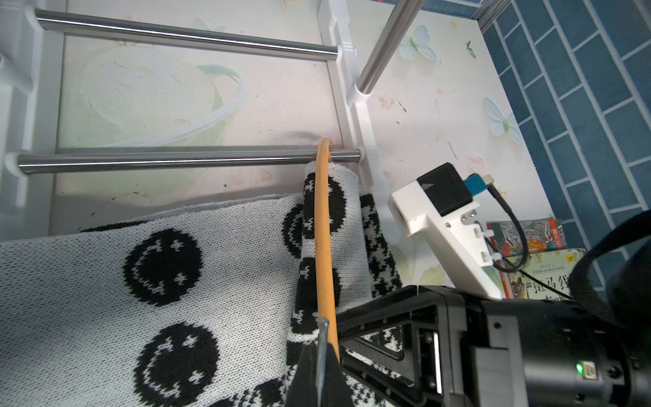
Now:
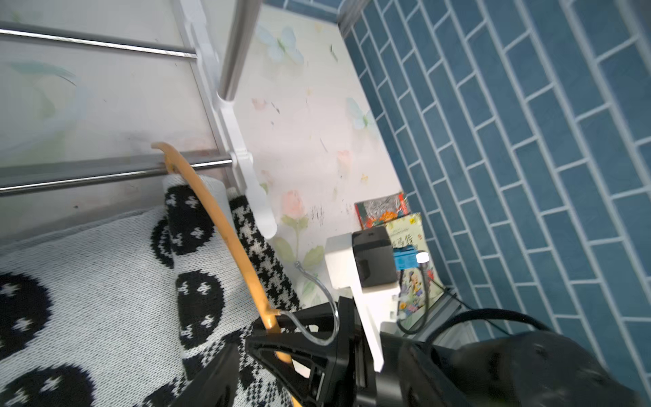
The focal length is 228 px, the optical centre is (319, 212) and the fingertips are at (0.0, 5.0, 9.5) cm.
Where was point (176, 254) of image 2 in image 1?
[305, 237]
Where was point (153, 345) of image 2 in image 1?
[270, 332]
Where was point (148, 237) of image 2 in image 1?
[280, 222]
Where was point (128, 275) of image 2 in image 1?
[260, 255]
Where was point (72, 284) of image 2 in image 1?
[218, 252]
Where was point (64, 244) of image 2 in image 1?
[218, 215]
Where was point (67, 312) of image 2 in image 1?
[211, 277]
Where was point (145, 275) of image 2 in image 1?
[273, 259]
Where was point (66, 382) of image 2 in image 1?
[200, 343]
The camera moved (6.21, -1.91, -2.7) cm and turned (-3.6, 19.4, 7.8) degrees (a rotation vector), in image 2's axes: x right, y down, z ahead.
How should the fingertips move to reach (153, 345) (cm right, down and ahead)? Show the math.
Match in image 1: (270, 332)
Lens distortion: small
Corrected for the turn = (270, 332) rotated by (3.6, -19.4, -7.8) degrees = (202, 340)
Disparity in x = 202 - 153 = 49 px
Pixels from centre = 202 - 319 = -117 px
Depth = (focal length * move right - pixels from centre * move ahead) / disparity = (228 * 6.21 - (-117) * (-2.7)) / 49 = (1415.88 - 315.9) / 49 = 1099.98 / 49 = 22.4 cm
Right of the camera: about -16.4 cm
Down from the camera: about 12.2 cm
From the fingertips = (right, down, depth) - fingertips = (-16.4, 12.2, 22.4) - (0.0, 5.0, 9.5) = (-16.4, 7.2, 12.9) cm
Between the fingers? no
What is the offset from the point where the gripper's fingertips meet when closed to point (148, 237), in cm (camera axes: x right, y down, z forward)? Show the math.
Match in image 1: (280, 222)
Lens distortion: small
Corrected for the turn = (280, 222) rotated by (3.6, -19.4, -7.8) degrees = (193, 220)
Disparity in x = 193 - 148 = 45 px
Pixels from centre = 193 - 319 = -126 px
Depth = (focal length * move right - pixels from centre * move ahead) / disparity = (228 * 6.21 - (-126) * (-2.7)) / 45 = (1415.88 - 340.2) / 45 = 1075.68 / 45 = 23.9 cm
Right of the camera: about -18.0 cm
Down from the camera: about 2.5 cm
From the fingertips = (right, down, depth) - fingertips = (-18.0, 2.5, 23.9) - (0.0, 5.0, 9.5) = (-18.0, -2.5, 14.4) cm
Between the fingers? no
